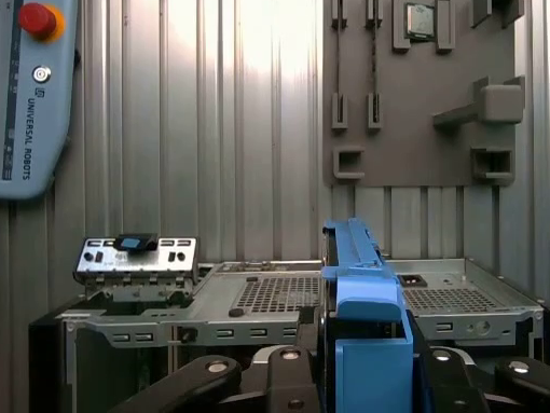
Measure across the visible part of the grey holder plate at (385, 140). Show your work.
True span ≈ 20.3 cm
Edges: (324, 84), (522, 84)
Span in pixels = 522 - 324 = 198 px
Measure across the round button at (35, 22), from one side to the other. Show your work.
True span ≈ 2.8 cm
Edges: (28, 31), (47, 8)
Span in pixels = √((47 - 28)² + (31 - 8)²) = 30 px
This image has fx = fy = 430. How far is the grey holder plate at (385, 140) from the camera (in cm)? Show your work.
Distance = focal length × true span / span in pixels = 430 × 20.3 / 198 = 44.1 cm
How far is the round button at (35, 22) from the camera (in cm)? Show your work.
Distance = focal length × true span / span in pixels = 430 × 2.8 / 30 = 40.1 cm
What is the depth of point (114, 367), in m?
0.391
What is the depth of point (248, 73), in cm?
45.9
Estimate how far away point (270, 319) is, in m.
0.288
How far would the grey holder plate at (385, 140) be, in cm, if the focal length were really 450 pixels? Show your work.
Distance = focal length × true span / span in pixels = 450 × 20.3 / 198 = 46.1 cm
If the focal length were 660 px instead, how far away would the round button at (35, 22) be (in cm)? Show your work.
Distance = focal length × true span / span in pixels = 660 × 2.8 / 30 = 61.6 cm
